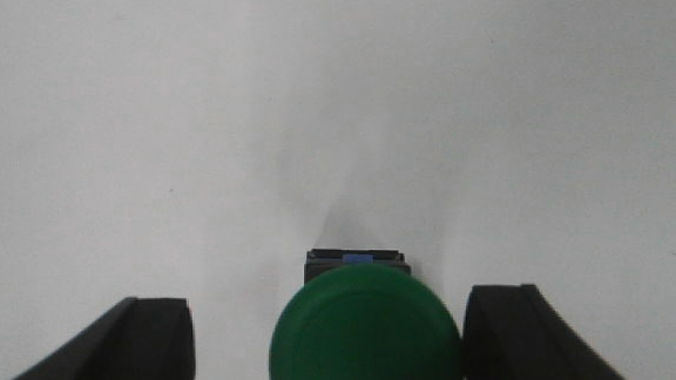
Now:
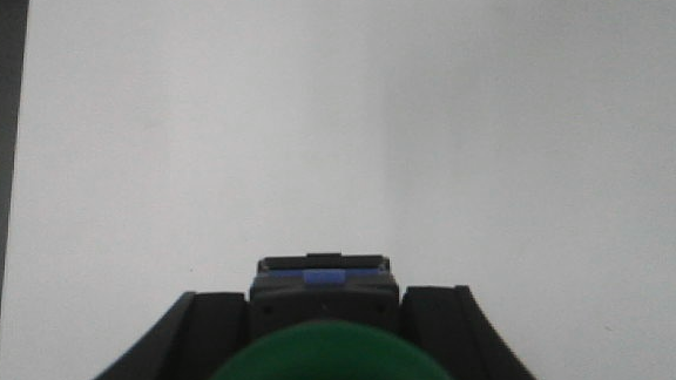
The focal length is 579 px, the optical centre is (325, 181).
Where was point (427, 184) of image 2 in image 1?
[451, 80]
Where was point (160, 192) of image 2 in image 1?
[129, 95]
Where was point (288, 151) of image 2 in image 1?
[282, 43]
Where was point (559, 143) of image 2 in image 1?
[610, 27]
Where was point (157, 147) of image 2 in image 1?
[125, 40]
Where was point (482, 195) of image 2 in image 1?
[518, 91]
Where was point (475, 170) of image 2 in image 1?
[510, 62]
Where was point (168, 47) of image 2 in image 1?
out of view
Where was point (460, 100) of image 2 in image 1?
out of view
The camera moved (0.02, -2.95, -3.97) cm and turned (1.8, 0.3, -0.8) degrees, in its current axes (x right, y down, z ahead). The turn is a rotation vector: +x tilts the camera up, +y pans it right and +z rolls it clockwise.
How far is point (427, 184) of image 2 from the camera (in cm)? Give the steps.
Same point in image 1: (451, 80)
Lens distortion: small
Without the rotation = (451, 80) rotated by (-1.8, -0.3, 0.8) degrees = (448, 100)
Disparity in y = 100 - 184 = -84 px
Pixels from centre = 100 - 181 = -81 px
Depth = (focal length · move down - pixels from centre · move ahead) / disparity = (579 · (-2.95) - (-81) · (-3.97)) / (-84) = (-1708.05 - 321.57) / (-84) = -2029.62 / (-84) = 24.2 cm
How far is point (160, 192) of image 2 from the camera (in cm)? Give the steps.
Same point in image 1: (129, 95)
Lens distortion: small
Without the rotation = (129, 95) rotated by (-1.8, -0.3, 0.8) degrees = (128, 111)
Disparity in y = 111 - 192 = -81 px
Pixels from centre = 111 - 181 = -70 px
Depth = (focal length · move down - pixels from centre · move ahead) / disparity = (579 · (-2.95) - (-70) · (-3.97)) / (-81) = (-1708.05 - 277.9) / (-81) = -1985.95 / (-81) = 24.5 cm
